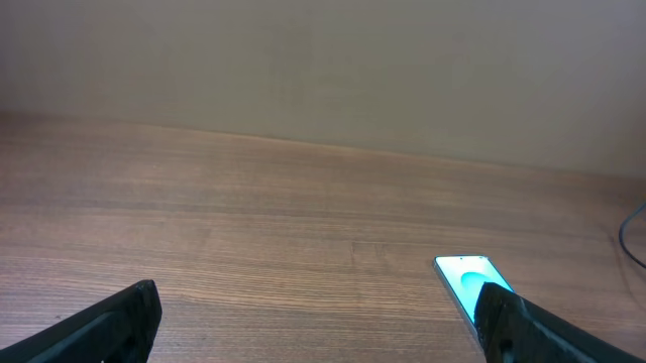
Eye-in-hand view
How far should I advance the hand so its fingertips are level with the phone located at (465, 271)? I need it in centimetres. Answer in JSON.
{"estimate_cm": 20.8}

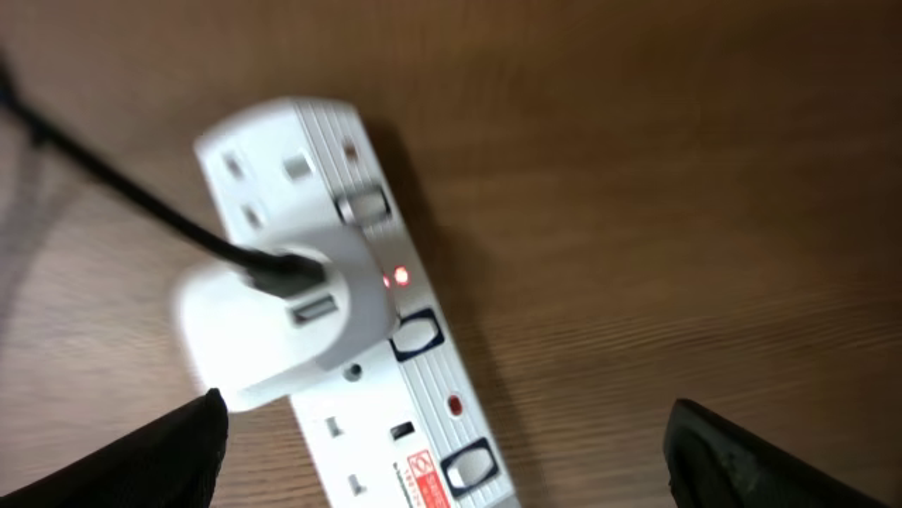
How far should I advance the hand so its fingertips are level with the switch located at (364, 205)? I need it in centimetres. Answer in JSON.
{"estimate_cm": 10.2}

